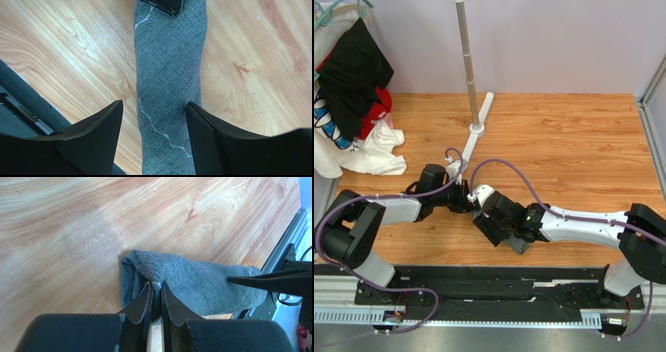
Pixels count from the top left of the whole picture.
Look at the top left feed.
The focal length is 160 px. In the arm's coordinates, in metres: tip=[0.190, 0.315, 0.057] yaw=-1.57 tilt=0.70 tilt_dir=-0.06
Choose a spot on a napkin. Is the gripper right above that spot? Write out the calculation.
Napkin: at (168, 73)
Where the gripper would land: (153, 104)
Error right in the picture ≈ 0.014 m
Error up in the picture ≈ 0.031 m
Picture right, in the arm's axes = (cos(yaw), sin(yaw)) = (cos(-1.57), sin(-1.57)) = (0.001, -1.000)
Picture up, in the arm's axes = (-sin(yaw), cos(yaw)) = (1.000, 0.001)
Move = error right × picture right + error up × picture up = 0.014 × (0.001, -1.000) + 0.031 × (1.000, 0.001) = (0.031, -0.014) m
Target = tip + move = (0.190, 0.315) + (0.031, -0.014) = (0.221, 0.301) m
Distance to move = √(0.031² + (-0.014)²) = 0.034 m
Lined up (within 0.02 m)? 0.034 ≥ 0.02, so no
